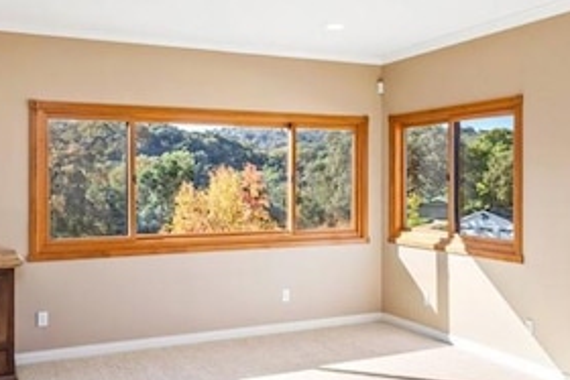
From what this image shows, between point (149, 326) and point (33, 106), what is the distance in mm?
1966

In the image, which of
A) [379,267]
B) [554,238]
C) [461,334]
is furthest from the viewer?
[379,267]

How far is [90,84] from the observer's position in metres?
5.43

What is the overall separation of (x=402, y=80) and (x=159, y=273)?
110 inches

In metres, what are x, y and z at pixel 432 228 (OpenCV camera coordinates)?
(1.31, 0.35, 5.97)

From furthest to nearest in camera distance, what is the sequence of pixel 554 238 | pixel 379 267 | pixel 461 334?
pixel 379 267 → pixel 461 334 → pixel 554 238

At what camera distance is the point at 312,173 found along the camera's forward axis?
6.40 meters

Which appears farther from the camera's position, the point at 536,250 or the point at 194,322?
the point at 194,322

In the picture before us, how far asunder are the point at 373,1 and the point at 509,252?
6.97 feet

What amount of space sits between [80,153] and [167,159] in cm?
72

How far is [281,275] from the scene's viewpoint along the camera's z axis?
6124mm

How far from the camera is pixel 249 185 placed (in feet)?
20.1

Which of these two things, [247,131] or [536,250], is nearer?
[536,250]

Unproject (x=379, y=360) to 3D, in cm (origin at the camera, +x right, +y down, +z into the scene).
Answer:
(74, 133, 515)

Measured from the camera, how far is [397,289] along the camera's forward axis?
6347 mm

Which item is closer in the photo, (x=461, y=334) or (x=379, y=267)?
(x=461, y=334)

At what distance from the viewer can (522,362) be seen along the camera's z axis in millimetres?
4907

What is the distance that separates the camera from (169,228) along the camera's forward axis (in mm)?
5764

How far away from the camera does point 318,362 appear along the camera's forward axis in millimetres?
5100

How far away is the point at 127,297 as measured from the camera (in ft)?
18.0

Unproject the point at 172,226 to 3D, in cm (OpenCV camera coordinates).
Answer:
(-96, 32, 577)

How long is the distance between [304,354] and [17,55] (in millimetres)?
3192

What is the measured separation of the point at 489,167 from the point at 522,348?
4.67 feet
